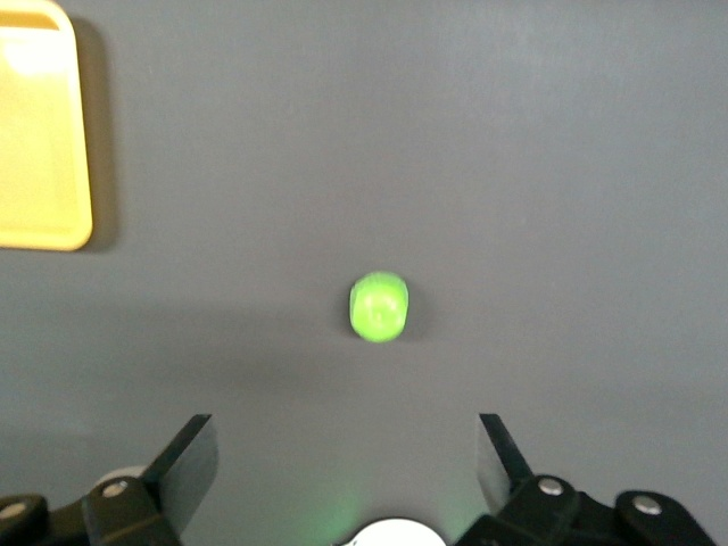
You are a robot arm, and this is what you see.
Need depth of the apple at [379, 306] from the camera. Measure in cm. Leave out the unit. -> 48.4
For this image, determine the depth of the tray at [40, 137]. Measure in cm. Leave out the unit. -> 50.8
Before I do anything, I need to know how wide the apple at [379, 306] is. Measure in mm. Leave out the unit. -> 67
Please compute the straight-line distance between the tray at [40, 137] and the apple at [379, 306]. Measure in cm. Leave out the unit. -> 44.0
